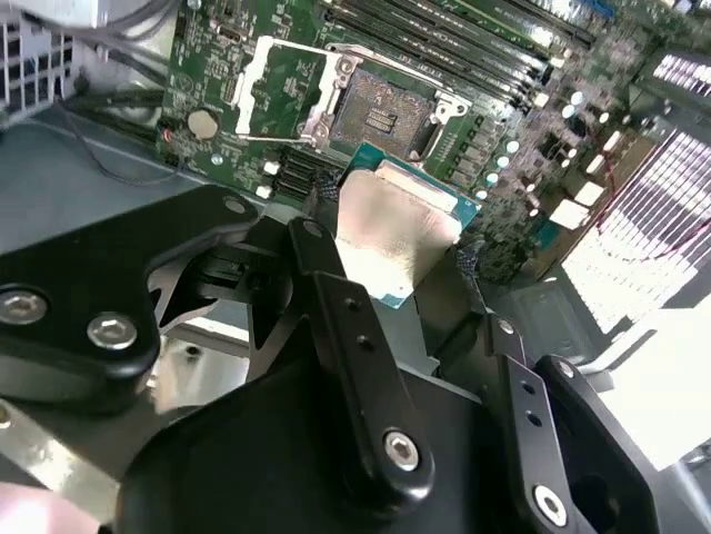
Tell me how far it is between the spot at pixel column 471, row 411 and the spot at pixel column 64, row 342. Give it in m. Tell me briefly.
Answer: It's about 0.071 m.
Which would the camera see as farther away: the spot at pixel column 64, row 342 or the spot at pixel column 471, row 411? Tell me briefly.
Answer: I think the spot at pixel column 471, row 411.
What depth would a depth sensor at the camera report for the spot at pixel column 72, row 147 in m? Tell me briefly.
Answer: Maybe 0.298 m.
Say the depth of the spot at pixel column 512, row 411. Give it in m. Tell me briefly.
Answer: Close to 0.082 m.
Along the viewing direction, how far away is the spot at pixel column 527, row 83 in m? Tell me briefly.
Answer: Somewhere near 0.285 m.
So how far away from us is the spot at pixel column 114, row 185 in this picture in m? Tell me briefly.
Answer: Looks like 0.286 m.
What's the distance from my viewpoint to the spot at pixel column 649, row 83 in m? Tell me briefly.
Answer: Roughly 0.274 m from the viewpoint.
